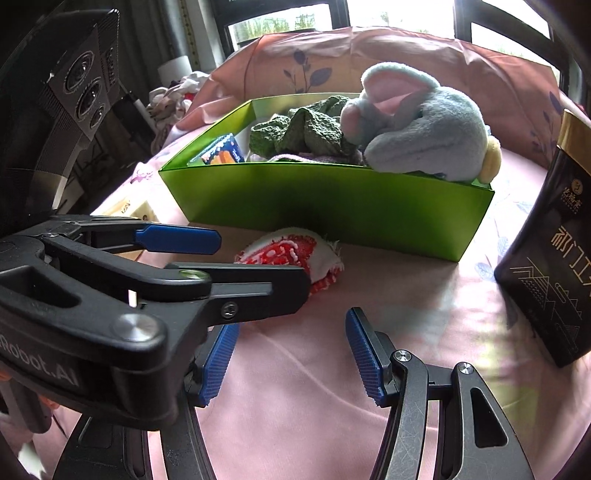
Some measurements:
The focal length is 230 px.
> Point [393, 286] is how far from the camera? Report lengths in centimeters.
About 14.5 centimeters.
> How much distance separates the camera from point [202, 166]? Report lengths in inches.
About 6.2 inches.
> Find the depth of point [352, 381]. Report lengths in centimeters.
About 11.1 centimeters.
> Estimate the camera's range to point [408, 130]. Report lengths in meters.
About 0.089 meters.
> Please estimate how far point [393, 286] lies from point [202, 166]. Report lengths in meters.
About 0.167 meters.
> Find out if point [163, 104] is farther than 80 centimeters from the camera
No.
